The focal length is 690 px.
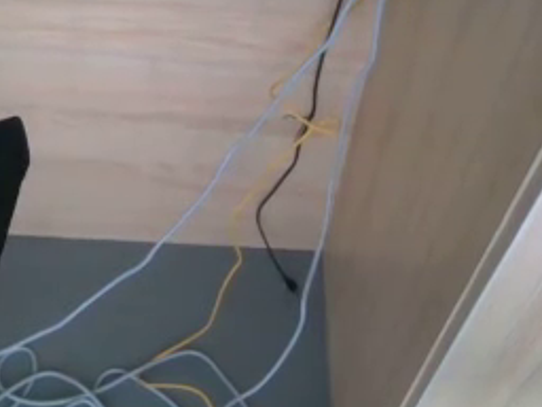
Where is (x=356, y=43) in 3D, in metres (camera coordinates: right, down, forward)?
(0.122, -0.219, 0.972)

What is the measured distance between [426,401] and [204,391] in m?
0.52

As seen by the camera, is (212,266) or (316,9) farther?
(212,266)

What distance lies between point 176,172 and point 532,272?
29.15 inches

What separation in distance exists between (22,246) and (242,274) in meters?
0.40

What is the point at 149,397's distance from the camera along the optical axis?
115.1 cm

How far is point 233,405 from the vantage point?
1.14m

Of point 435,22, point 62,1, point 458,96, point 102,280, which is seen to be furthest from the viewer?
point 102,280

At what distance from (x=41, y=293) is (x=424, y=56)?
0.81 meters

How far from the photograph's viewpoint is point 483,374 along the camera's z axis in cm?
66.6

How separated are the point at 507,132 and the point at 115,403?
2.713 ft

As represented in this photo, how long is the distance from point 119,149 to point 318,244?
40.0 centimetres

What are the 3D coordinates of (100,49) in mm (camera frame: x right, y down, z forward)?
(-238, -217, 996)

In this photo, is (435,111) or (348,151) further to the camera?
(348,151)

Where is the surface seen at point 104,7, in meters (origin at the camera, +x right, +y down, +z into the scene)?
(-0.220, -0.263, 0.942)

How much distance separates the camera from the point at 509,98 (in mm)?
533

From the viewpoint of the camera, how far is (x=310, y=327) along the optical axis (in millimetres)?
1233

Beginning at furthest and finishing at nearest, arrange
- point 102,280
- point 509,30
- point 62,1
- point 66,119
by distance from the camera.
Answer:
point 102,280 → point 66,119 → point 62,1 → point 509,30

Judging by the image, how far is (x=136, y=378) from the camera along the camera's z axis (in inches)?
45.71

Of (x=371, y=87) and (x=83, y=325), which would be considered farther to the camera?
(x=83, y=325)

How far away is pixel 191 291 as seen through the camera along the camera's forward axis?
4.119 ft

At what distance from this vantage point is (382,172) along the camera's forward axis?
893 mm

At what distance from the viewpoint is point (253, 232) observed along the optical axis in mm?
1296
